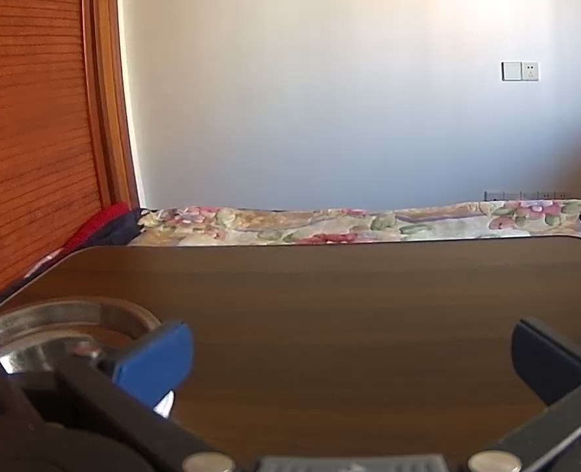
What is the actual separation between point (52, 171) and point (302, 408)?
3.857ft

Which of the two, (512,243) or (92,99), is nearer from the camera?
(512,243)

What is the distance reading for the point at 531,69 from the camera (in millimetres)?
1890

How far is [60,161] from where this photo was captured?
1.260m

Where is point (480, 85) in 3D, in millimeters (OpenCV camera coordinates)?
(843, -677, 1977)

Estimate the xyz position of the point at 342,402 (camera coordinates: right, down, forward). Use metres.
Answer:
(0.032, 0.111, 0.308)

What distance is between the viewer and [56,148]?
124.3 centimetres

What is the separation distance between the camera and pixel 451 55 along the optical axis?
1.970 meters

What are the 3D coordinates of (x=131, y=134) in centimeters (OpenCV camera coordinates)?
(-87.3, -53.3, 248.8)

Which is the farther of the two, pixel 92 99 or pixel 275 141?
pixel 275 141

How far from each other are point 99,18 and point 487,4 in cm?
160.7

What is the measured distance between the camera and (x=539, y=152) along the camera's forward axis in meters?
1.999

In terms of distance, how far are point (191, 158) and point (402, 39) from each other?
1.202 m

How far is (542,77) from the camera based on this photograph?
1887 millimetres

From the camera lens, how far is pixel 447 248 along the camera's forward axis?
1.729ft

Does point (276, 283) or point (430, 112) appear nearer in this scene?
point (276, 283)

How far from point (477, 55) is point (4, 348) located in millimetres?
2131

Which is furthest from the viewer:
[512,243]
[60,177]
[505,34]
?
[505,34]

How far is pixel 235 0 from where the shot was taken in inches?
83.77

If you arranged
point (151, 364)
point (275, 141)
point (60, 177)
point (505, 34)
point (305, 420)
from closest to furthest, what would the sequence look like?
point (151, 364) → point (305, 420) → point (60, 177) → point (505, 34) → point (275, 141)

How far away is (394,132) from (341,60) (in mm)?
411

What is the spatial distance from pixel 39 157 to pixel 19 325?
1027 millimetres

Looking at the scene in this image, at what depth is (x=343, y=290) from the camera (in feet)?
1.520
